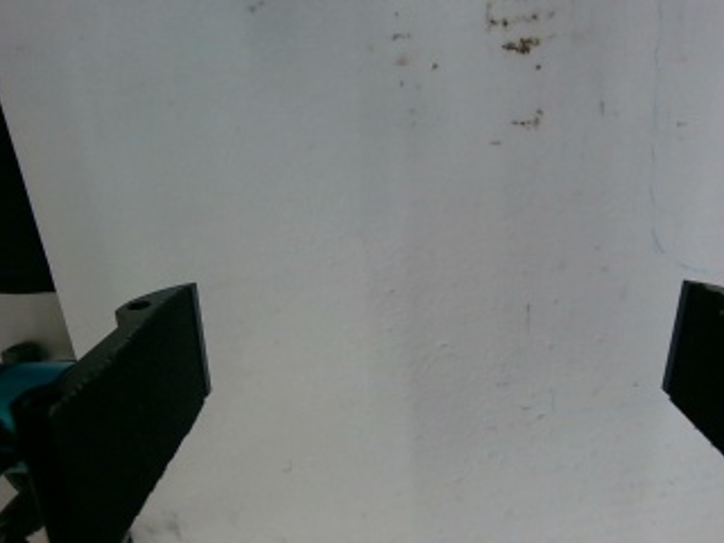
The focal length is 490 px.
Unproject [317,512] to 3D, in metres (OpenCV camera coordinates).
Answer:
(-0.025, 0.139, 0.285)

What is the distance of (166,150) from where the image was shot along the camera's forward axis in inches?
9.17

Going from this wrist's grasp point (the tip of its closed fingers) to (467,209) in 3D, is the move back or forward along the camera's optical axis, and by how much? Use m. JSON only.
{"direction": "forward", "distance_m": 0.125}

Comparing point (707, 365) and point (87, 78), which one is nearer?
point (707, 365)

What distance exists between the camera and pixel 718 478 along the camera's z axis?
275 millimetres

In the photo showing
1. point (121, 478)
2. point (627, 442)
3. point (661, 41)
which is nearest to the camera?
point (121, 478)

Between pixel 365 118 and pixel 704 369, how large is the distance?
0.177 meters

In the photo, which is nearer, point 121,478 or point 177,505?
point 121,478

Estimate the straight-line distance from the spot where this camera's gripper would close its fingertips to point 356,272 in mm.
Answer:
135

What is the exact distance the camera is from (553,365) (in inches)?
10.15

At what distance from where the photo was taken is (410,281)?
247 mm

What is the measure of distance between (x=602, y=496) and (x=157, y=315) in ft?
0.955

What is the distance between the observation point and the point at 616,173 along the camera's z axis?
0.231 metres

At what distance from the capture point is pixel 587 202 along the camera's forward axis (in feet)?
0.771

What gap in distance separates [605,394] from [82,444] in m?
0.264

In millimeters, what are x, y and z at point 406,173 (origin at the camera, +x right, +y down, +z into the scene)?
(21, -47, 233)

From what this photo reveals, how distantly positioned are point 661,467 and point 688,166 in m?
0.170

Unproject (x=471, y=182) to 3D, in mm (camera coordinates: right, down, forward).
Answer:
(53, -43, 233)

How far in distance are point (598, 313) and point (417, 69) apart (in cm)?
15.2

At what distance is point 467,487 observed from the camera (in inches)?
10.98

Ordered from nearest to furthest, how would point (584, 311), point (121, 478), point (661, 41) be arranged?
1. point (121, 478)
2. point (661, 41)
3. point (584, 311)

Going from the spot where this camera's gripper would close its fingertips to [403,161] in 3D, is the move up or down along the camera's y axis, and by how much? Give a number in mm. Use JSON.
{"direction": "up", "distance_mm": 58}

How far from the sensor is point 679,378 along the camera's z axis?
3.67 inches

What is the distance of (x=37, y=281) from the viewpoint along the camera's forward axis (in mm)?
368

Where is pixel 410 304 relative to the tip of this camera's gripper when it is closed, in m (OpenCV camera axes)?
(0.012, 0.010, 0.138)

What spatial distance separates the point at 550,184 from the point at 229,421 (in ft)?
0.681
